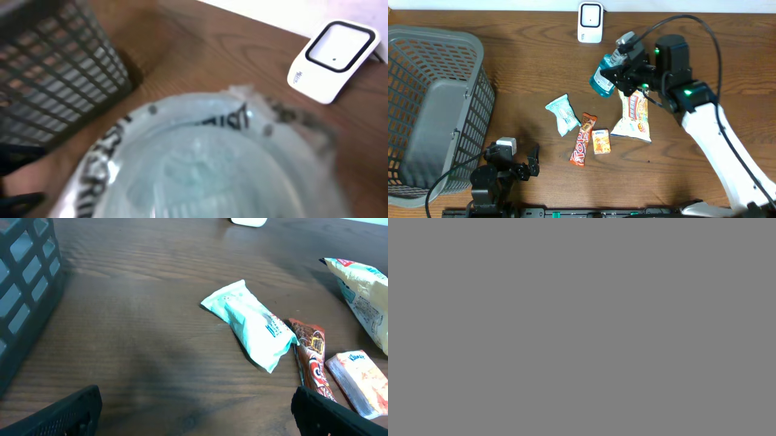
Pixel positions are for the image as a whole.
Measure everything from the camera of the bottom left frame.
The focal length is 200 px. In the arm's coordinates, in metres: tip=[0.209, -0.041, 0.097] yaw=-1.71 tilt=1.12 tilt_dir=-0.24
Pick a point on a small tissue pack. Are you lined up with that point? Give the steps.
Small tissue pack: at (358, 378)
Going straight down, the gripper lands at: (170, 434)
Error right in the picture ≈ 0.208 m
Error up in the picture ≈ 0.059 m
Picture right, in the arm's axes = (cos(yaw), sin(yaw)) = (cos(-1.71), sin(-1.71)) = (-0.139, -0.990)
Picture up, in the arm's axes = (-sin(yaw), cos(yaw)) = (0.990, -0.139)
Move = error right × picture right + error up × picture up = 0.208 × (-0.139, -0.990) + 0.059 × (0.990, -0.139) = (0.029, -0.214) m
New position = tip + move = (0.209, -0.041) + (0.029, -0.214) = (0.238, -0.255) m
Distance to move = √(0.029² + (-0.214)²) = 0.216 m
Lined up (within 0.02 m)? 0.216 ≥ 0.02, so no
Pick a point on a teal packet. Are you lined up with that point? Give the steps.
Teal packet: at (252, 324)
Going straight down, the gripper lands at: (170, 434)
Error right in the picture ≈ 0.083 m
Error up in the picture ≈ 0.114 m
Picture right, in the arm's axes = (cos(yaw), sin(yaw)) = (cos(-1.71), sin(-1.71)) = (-0.139, -0.990)
Picture up, in the arm's axes = (-sin(yaw), cos(yaw)) = (0.990, -0.139)
Move = error right × picture right + error up × picture up = 0.083 × (-0.139, -0.990) + 0.114 × (0.990, -0.139) = (0.101, -0.098) m
New position = tip + move = (0.209, -0.041) + (0.101, -0.098) = (0.310, -0.139) m
Distance to move = √(0.101² + (-0.098)²) = 0.141 m
Lined up (within 0.02 m)? 0.141 ≥ 0.02, so no
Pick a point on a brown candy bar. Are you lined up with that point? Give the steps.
Brown candy bar: at (312, 357)
Going straight down, the gripper lands at: (170, 434)
Error right in the picture ≈ 0.158 m
Error up in the picture ≈ 0.082 m
Picture right, in the arm's axes = (cos(yaw), sin(yaw)) = (cos(-1.71), sin(-1.71)) = (-0.139, -0.990)
Picture up, in the arm's axes = (-sin(yaw), cos(yaw)) = (0.990, -0.139)
Move = error right × picture right + error up × picture up = 0.158 × (-0.139, -0.990) + 0.082 × (0.990, -0.139) = (0.059, -0.168) m
New position = tip + move = (0.209, -0.041) + (0.059, -0.168) = (0.268, -0.209) m
Distance to move = √(0.059² + (-0.168)²) = 0.178 m
Lined up (within 0.02 m)? 0.178 ≥ 0.02, so no
